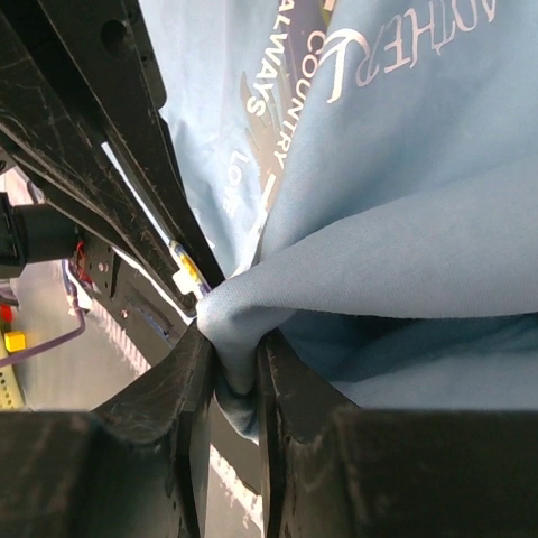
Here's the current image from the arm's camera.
(1) Which direction and how far sideways to align the fingertips with the shirt at (351, 241) (centimetres)? Return JSON. Positive means left.
Solution: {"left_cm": -2.7}
